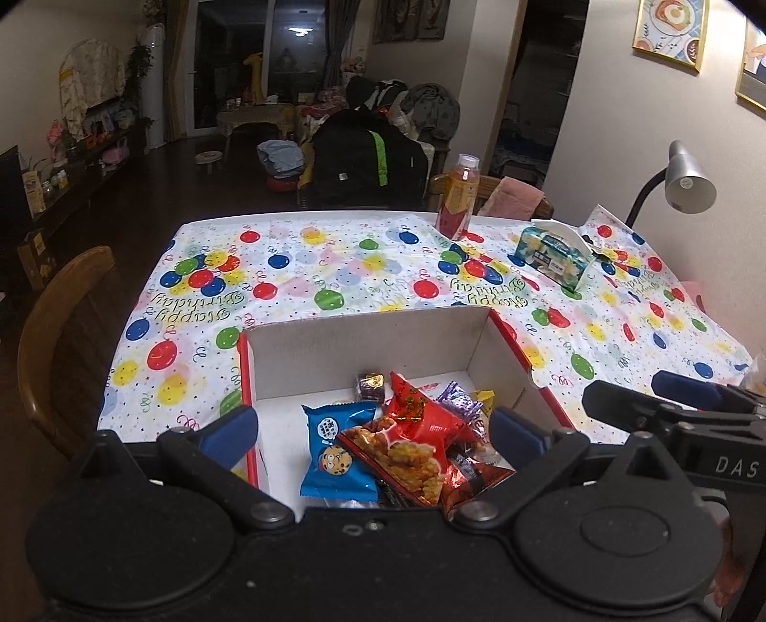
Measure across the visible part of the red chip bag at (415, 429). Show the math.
Physical size ≈ 7.9 cm
Endpoints: (381, 478), (435, 402)
Size in the image = √((435 - 381)² + (478 - 402)²) = 93 px
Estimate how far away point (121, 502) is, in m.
0.052
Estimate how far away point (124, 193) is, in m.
2.460
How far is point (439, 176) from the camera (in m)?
1.053
